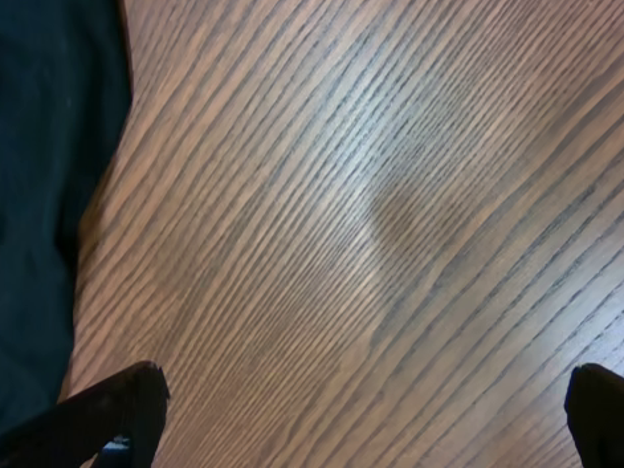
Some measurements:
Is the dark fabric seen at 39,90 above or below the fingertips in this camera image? above
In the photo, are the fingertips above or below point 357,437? above
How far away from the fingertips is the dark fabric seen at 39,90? ~10.1 inches
